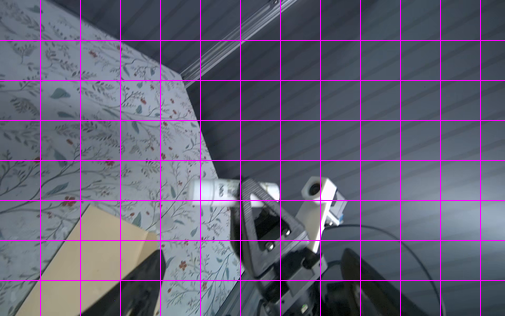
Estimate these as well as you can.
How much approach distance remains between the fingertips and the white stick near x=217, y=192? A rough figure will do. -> 71 millimetres
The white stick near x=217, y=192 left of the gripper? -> Yep
